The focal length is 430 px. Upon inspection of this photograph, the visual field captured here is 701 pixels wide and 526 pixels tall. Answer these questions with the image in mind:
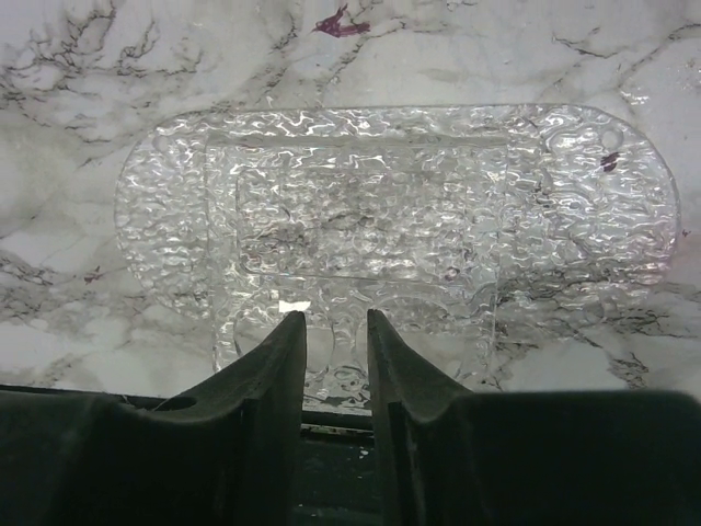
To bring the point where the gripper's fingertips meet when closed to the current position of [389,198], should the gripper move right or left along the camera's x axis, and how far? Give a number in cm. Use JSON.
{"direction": "right", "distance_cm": 2.4}

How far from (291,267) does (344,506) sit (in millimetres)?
148

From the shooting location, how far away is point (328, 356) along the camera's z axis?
243 mm

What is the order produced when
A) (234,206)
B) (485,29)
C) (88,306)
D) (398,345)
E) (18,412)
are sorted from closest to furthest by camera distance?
(18,412) < (398,345) < (485,29) < (234,206) < (88,306)

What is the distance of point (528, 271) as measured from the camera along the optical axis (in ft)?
0.713

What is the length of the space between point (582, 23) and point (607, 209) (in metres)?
0.087

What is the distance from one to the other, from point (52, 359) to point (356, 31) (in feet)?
0.894

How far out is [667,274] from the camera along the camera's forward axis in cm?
20.7

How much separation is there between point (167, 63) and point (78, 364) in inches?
7.60

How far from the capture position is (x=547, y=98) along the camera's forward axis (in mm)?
203

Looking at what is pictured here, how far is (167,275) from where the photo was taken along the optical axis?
0.251 metres

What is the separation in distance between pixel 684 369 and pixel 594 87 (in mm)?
147

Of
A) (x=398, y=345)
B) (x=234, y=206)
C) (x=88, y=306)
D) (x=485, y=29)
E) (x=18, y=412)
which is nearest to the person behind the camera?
(x=18, y=412)

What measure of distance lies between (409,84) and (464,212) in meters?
0.069

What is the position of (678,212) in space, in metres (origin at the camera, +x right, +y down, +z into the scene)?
(0.155, -0.026, 0.202)

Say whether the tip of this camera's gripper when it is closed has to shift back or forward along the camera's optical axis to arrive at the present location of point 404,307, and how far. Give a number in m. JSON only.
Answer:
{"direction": "forward", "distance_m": 0.082}

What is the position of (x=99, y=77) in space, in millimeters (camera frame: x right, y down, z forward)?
(-143, -106, 239)

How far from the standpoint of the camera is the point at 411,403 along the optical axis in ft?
0.233

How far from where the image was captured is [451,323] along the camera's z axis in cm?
22.8

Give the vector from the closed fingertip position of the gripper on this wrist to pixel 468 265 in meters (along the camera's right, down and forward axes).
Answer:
(0.065, -0.020, 0.073)

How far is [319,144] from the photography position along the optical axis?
225 millimetres

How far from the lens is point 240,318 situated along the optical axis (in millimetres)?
248

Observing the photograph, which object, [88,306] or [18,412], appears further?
[88,306]

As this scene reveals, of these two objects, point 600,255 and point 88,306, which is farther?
point 88,306

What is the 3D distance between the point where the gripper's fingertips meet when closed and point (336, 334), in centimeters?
9.3

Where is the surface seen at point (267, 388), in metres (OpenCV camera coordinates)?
(-0.017, 0.024, 0.085)

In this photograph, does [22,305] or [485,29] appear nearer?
[485,29]
